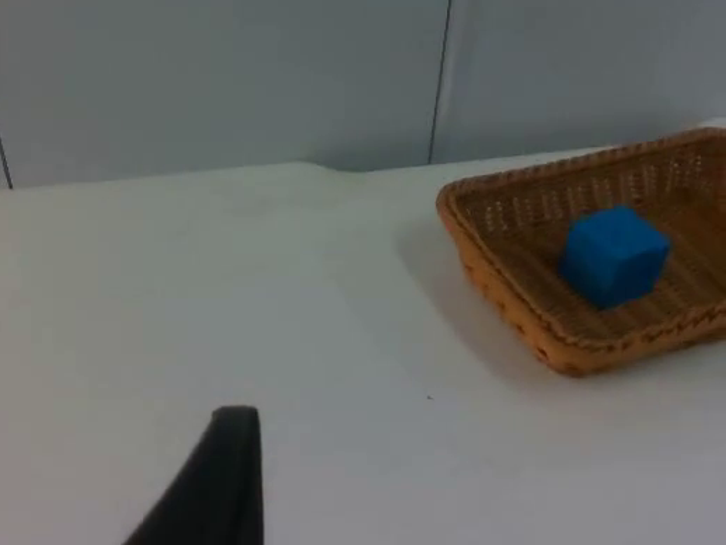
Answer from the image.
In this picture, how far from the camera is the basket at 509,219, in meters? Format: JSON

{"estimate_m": 0.685}

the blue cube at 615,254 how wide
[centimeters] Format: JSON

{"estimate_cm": 7.5}

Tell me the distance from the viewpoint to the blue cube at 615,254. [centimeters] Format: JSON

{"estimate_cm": 59.9}

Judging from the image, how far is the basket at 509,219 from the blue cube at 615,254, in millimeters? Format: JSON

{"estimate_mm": 103}

